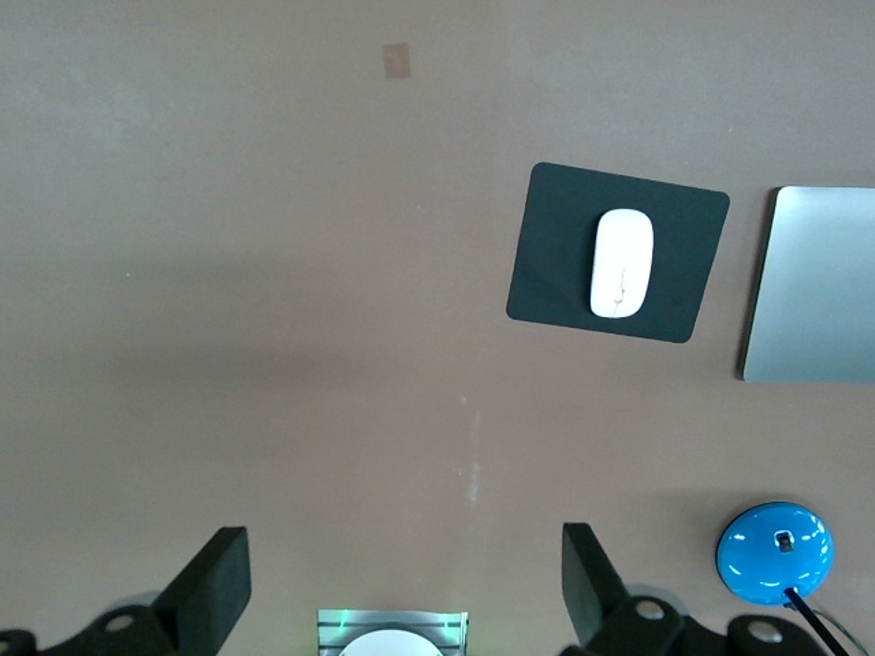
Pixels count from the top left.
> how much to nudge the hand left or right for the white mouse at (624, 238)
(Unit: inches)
7.5 in right
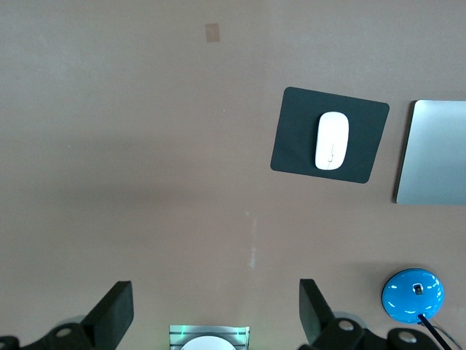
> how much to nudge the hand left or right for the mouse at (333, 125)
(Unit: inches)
7.6 in right
